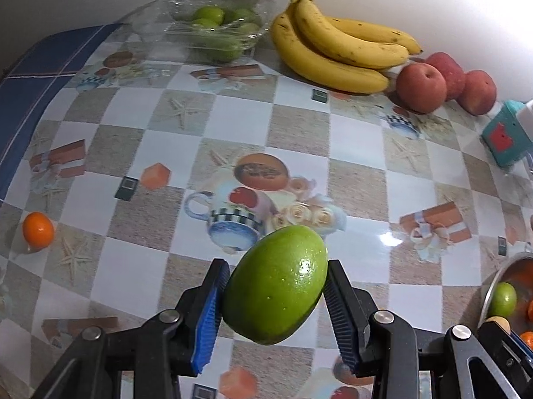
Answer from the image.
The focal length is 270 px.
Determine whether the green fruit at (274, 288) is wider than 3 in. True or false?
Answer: false
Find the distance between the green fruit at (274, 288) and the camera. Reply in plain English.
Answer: From where the picture was taken, the green fruit at (274, 288) is about 9.1 cm away.
